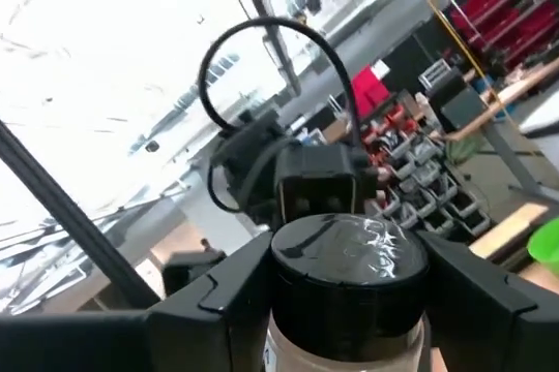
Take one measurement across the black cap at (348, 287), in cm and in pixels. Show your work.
True size ≈ 3.7 cm
Endpoints: (275, 287), (424, 287)
Size in pixels = 424 - 275 = 149 px
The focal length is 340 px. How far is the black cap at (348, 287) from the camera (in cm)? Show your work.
Distance from the camera = focal length * true size / size in pixels = 340 * 3.7 / 149 = 8.4 cm
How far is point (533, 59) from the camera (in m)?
2.170
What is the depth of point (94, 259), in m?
0.628
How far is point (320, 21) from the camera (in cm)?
436.6
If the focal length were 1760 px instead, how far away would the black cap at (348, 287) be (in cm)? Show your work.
Distance from the camera = focal length * true size / size in pixels = 1760 * 3.7 / 149 = 43.7 cm
